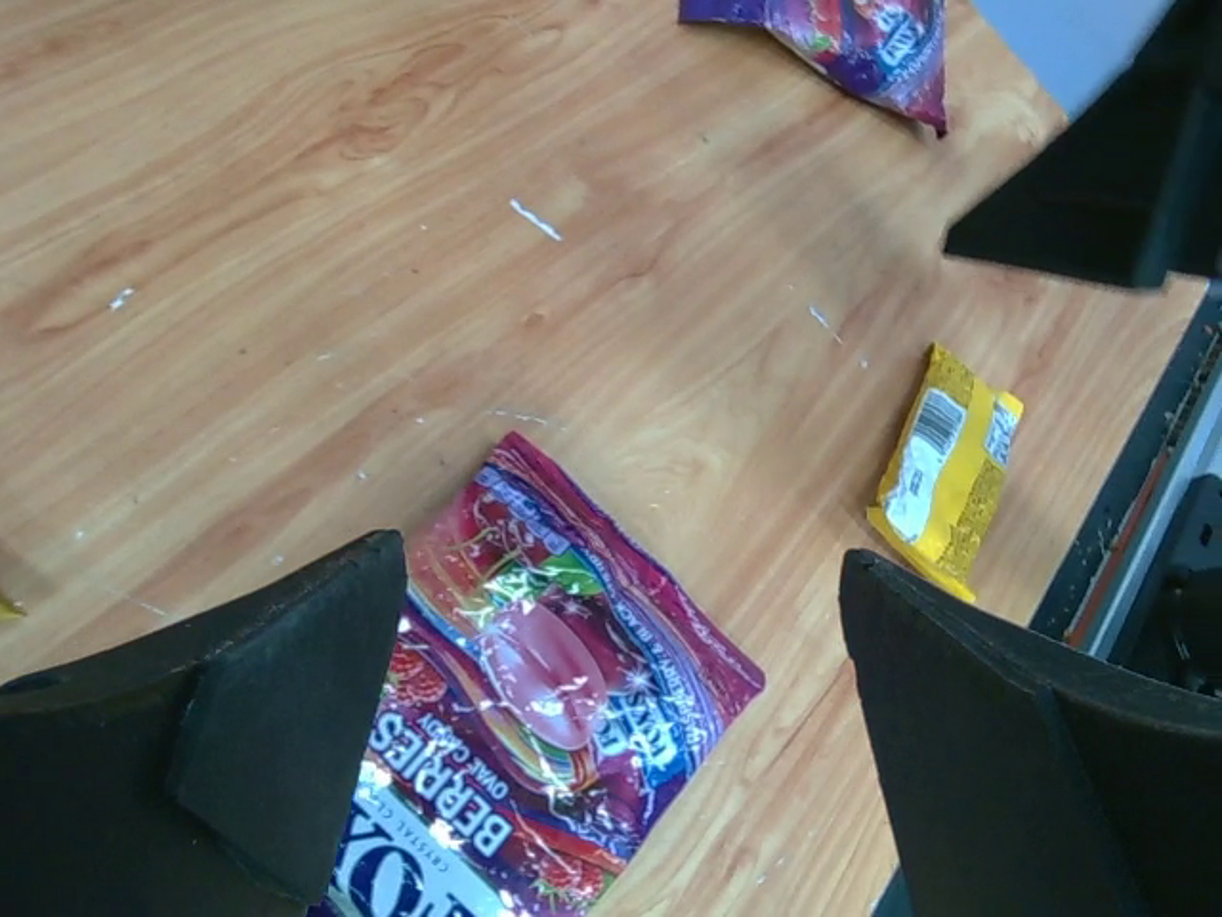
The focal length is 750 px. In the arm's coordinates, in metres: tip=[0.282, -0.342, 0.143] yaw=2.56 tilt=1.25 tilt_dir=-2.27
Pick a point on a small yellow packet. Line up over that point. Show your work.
Small yellow packet: pixel (940, 488)
Spot straight below the gripper: (506, 628)
Offset right in the picture: about 0.191 m
Offset up in the picture: about 0.077 m
Picture right, in the arm's axes = (cos(yaw), sin(yaw)) = (cos(2.56), sin(2.56)) = (-0.836, 0.549)
Picture up, in the arm's axes = (-sin(yaw), cos(yaw)) = (-0.549, -0.836)
Move = offset right * picture right + offset up * picture up = 0.191 * (-0.836, 0.549) + 0.077 * (-0.549, -0.836) = (-0.202, 0.040) m
New position = tip + move = (0.282, -0.342) + (-0.202, 0.040) = (0.080, -0.302) m
Length of the move = sqrt((-0.202)^2 + 0.040^2) = 0.206 m
Lined up before the move (within 0.02 m)? 0.206 >= 0.02, so no
